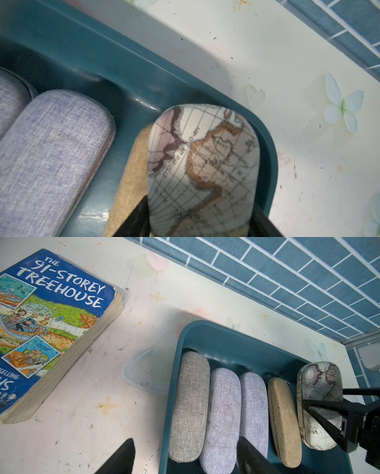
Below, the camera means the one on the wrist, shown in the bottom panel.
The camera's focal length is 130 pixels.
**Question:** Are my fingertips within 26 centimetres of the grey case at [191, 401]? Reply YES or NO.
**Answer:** YES.

